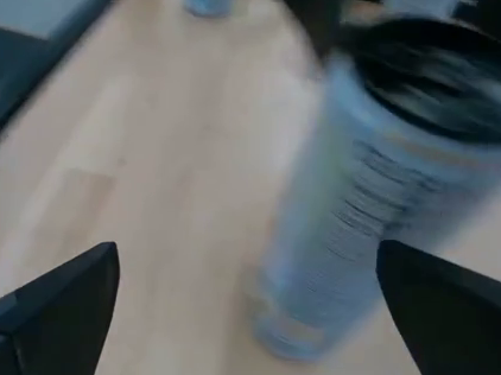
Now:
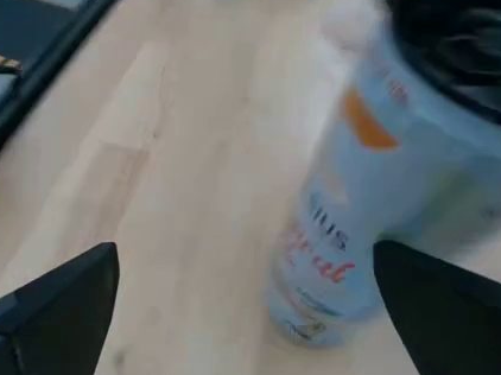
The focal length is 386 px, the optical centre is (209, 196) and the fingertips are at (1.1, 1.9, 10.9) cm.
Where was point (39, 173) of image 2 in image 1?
[3, 200]
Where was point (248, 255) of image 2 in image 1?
[220, 272]
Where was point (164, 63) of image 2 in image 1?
[131, 93]
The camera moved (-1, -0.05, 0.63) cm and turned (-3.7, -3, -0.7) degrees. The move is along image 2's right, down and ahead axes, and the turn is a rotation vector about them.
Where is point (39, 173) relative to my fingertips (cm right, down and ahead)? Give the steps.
Same point in image 1: (3, 200)
Lens distortion: small, but the point shifts too little to triangulate reliably
Estimated depth ≈ 24.7 cm
Right of the camera = (x - centre x) · depth / focal length = (39 - 209) · 24.7 / 386 = -10.9 cm
Down from the camera = (y - centre y) · depth / focal length = (173 - 196) · 24.7 / 386 = -1.5 cm
Offset = (right, down, depth) - fingertips = (-10.9, -1.5, 24.7) - (1.1, 1.9, 10.9) = (-12.0, -3.4, 13.8) cm
Between the fingers? no
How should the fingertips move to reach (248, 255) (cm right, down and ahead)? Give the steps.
Same point in image 1: (220, 272)
Lens distortion: small
Without the rotation = (220, 272) rotated by (3.7, 3, 0.7) degrees = (239, 247)
Parallax in x = 239 - 248 = -9 px, too small to triangulate
Estimated depth ≈ 22.3 cm
Right of the camera = (x - centre x) · depth / focal length = (248 - 209) · 22.3 / 386 = 2.3 cm
Down from the camera = (y - centre y) · depth / focal length = (255 - 196) · 22.3 / 386 = 3.4 cm
Offset = (right, down, depth) - fingertips = (2.3, 3.4, 22.3) - (1.1, 1.9, 10.9) = (1.2, 1.5, 11.4) cm
Between the fingers? no
